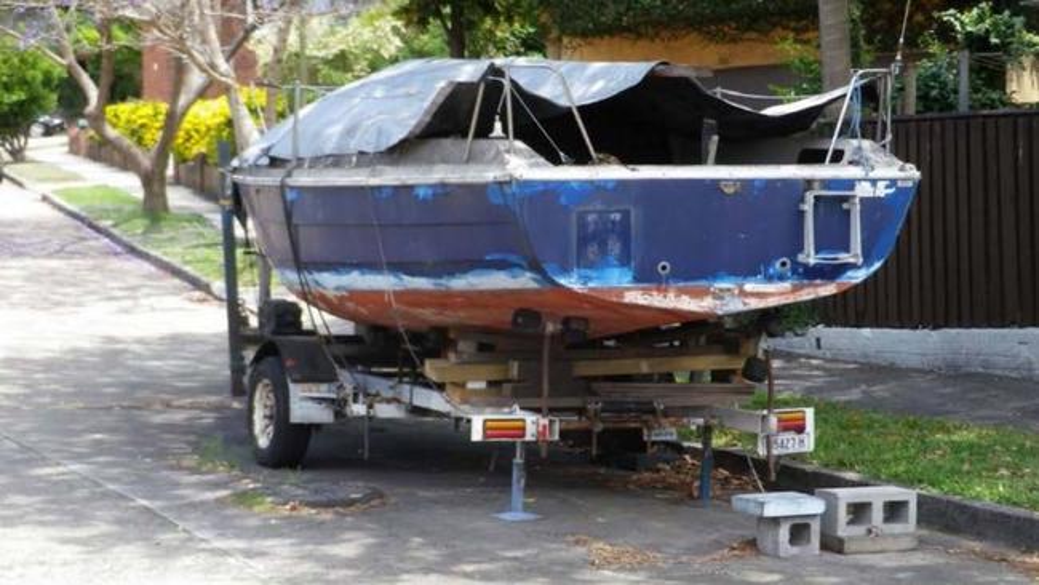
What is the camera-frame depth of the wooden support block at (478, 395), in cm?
1028.9
